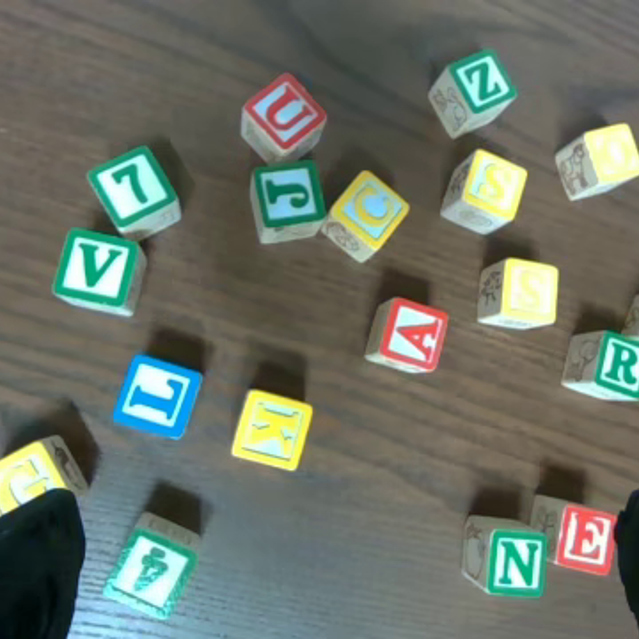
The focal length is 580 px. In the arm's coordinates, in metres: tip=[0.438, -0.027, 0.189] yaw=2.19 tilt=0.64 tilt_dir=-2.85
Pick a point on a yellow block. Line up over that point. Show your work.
Yellow block: at (276, 418)
Spot straight below the gripper: (254, 450)
Error right in the image ≈ 0.008 m
Error up in the image ≈ 0.014 m
Image right, in the arm's axes = (cos(yaw), sin(yaw)) = (cos(2.19), sin(2.19)) = (-0.580, 0.814)
Image up, in the arm's axes = (-sin(yaw), cos(yaw)) = (-0.814, -0.580)
Move = error right × image right + error up × image up = 0.008 × (-0.580, 0.814) + 0.014 × (-0.814, -0.580) = (-0.016, -0.002) m
New position = tip + move = (0.438, -0.027) + (-0.016, -0.002) = (0.422, -0.029) m
Length of the move = √((-0.016)² + (-0.002)²) = 0.016 m
Lined up before the move (within 0.02 m)? 0.016 < 0.02, so yes
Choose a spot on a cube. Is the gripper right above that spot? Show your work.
Cube: at (599, 158)
Spot straight below the gripper: (254, 450)
Error right in the image ≈ 0.179 m
Error up in the image ≈ 0.151 m
Image right, in the arm's axes = (cos(yaw), sin(yaw)) = (cos(2.19), sin(2.19)) = (-0.580, 0.814)
Image up, in the arm's axes = (-sin(yaw), cos(yaw)) = (-0.814, -0.580)
Move = error right × image right + error up × image up = 0.179 × (-0.580, 0.814) + 0.151 × (-0.814, -0.580) = (-0.227, 0.058) m
New position = tip + move = (0.438, -0.027) + (-0.227, 0.058) = (0.211, 0.031) m
Length of the move = √((-0.227)² + 0.058²) = 0.234 m
Lined up (within 0.02 m)? 0.234 ≥ 0.02, so no
